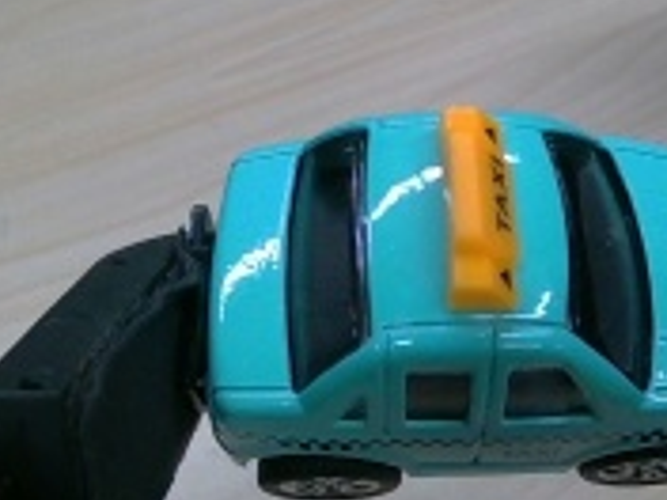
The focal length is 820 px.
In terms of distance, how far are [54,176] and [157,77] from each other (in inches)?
2.29

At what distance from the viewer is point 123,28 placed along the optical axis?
352 millimetres

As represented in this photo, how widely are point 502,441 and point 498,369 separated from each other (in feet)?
0.035

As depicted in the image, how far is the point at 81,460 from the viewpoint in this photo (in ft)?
0.225

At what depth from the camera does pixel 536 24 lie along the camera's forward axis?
0.331m

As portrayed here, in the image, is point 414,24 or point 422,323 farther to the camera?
point 414,24

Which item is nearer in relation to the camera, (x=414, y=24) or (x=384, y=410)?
(x=384, y=410)

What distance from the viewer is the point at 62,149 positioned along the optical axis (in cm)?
31.3

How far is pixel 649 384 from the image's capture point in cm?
7.9

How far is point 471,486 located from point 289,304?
155 millimetres

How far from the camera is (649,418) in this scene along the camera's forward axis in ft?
0.262

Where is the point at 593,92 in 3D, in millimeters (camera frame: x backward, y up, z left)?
(-305, 60, -99)

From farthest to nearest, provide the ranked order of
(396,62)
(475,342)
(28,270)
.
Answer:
1. (396,62)
2. (28,270)
3. (475,342)

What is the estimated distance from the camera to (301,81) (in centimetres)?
32.3

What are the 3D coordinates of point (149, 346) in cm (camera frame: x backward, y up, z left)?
(-8.0, -0.9, 1.7)

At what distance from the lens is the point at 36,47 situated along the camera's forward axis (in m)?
0.349

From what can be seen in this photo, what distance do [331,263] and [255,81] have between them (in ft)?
0.821

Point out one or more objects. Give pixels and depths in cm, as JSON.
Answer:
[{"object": "turquoise taxi", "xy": [486, 301], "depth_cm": 7.6}]
